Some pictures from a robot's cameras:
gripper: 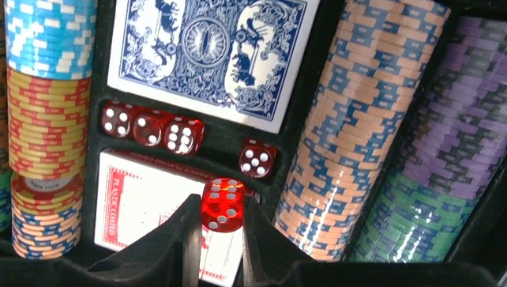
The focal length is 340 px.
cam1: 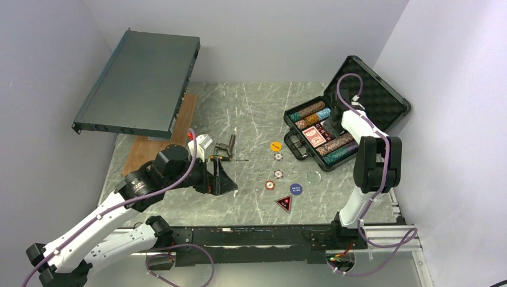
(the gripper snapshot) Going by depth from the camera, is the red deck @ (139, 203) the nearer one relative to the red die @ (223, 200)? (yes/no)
no

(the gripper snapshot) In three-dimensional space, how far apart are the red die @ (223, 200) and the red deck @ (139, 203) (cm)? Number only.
7

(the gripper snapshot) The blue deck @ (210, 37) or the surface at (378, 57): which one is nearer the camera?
surface at (378, 57)

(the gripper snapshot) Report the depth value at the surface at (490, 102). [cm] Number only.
13

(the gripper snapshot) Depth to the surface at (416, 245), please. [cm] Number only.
16

